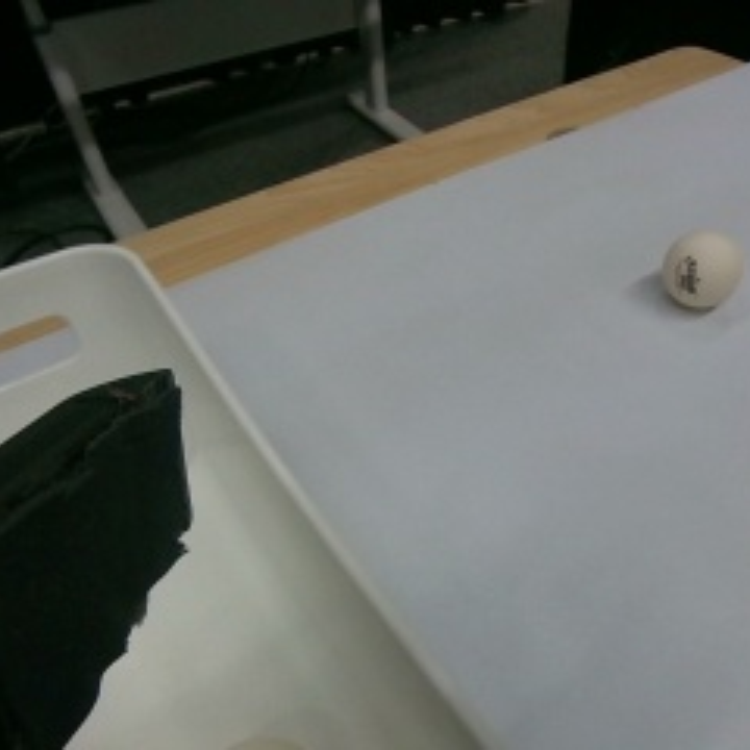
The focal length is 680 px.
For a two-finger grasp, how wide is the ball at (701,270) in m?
about 0.040 m
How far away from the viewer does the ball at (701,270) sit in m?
about 0.339 m
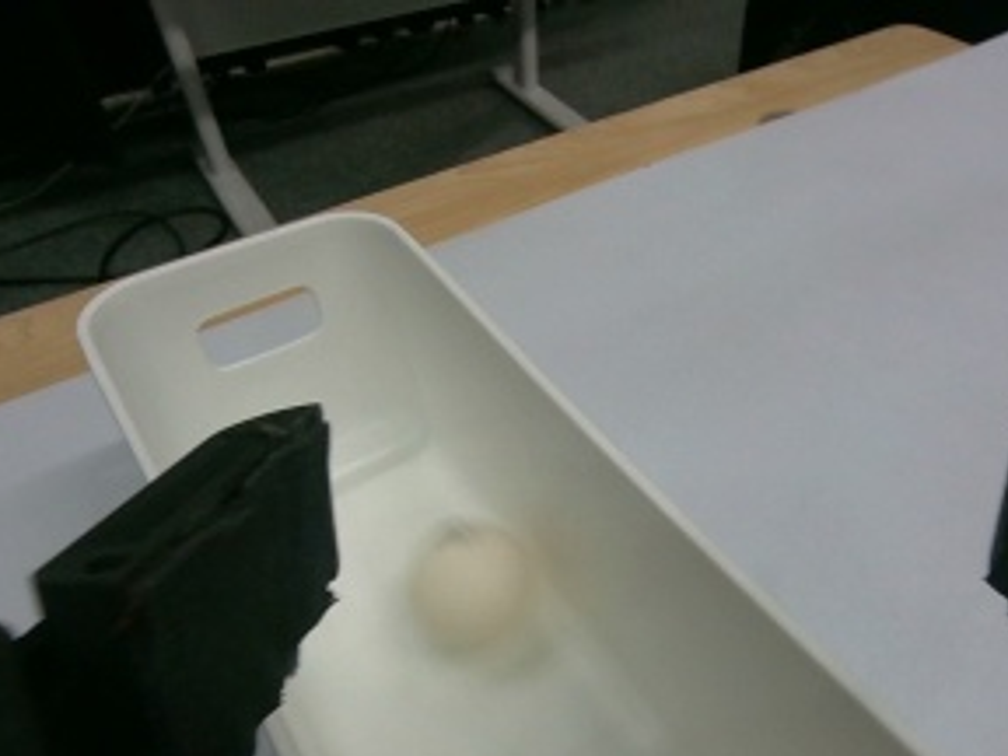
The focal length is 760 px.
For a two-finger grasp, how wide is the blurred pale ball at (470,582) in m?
about 0.041 m
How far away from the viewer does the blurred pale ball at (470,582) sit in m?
about 0.250 m
